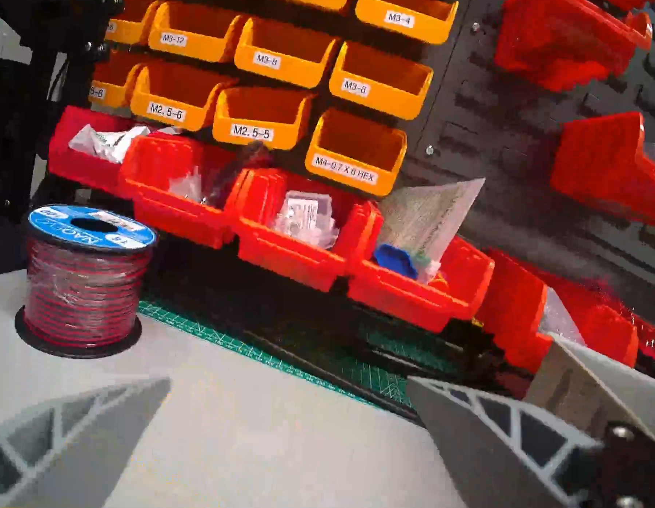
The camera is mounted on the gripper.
Seen from the camera, which is farther off, pixel column 289, row 67 or pixel column 183, row 346?
pixel column 289, row 67
What distance separates pixel column 190, row 219 from the camera? Measure in centimetres. Digits only.
27.4
Work out how far the green cutting mat located at column 276, row 359 is from the camera's viewpoint. Measure in centimetres. Digits only.
31.5
Which is nearer to us in this shot, pixel column 598, row 60 or pixel column 360, row 110?
pixel column 598, row 60
